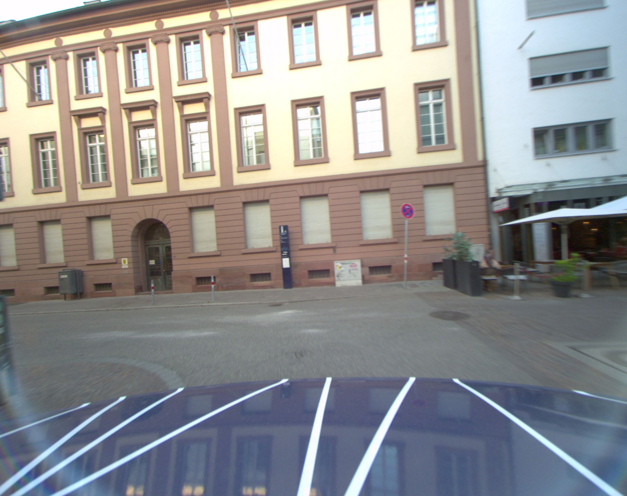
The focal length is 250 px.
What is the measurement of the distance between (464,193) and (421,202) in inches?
70.9

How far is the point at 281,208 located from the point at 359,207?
352 cm

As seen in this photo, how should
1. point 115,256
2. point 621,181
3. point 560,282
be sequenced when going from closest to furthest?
point 560,282, point 621,181, point 115,256

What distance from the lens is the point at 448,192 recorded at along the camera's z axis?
10295 millimetres

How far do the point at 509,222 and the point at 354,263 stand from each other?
24.2 feet

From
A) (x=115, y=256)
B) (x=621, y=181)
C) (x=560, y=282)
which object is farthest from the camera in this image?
(x=115, y=256)

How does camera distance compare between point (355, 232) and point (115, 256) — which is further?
point (115, 256)

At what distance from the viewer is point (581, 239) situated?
47.1ft

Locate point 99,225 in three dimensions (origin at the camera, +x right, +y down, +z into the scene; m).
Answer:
(-10.66, -1.13, 13.16)

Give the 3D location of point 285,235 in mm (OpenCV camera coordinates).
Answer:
(-1182, -533, 10983)

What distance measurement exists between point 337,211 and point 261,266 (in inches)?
167

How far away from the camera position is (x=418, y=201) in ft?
33.9

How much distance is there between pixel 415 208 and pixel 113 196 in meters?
14.3

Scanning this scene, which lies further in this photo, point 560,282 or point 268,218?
point 268,218

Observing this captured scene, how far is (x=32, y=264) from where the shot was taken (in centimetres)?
1355

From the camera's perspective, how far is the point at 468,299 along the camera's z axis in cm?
678

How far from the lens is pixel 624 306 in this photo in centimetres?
535

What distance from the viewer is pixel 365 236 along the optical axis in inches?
431

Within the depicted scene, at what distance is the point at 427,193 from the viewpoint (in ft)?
34.2

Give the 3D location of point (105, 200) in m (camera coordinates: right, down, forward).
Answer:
(-10.09, -2.31, 12.87)

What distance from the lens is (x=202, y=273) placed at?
11.9 meters

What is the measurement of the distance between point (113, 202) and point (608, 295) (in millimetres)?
19204

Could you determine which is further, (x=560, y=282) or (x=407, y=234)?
(x=407, y=234)
